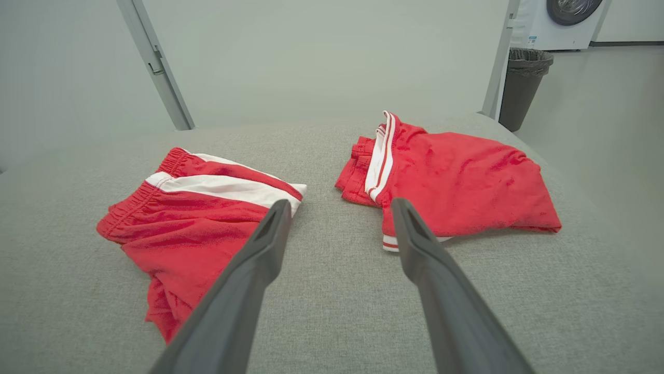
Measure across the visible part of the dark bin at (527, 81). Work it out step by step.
True span ≈ 34.1 cm
Edges: (520, 128), (532, 49)
Apparent span = √((532 − 520)² + (128 − 49)²) = 80 px
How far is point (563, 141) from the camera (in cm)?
112.5
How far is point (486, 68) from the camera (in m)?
0.681
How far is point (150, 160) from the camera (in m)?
0.403
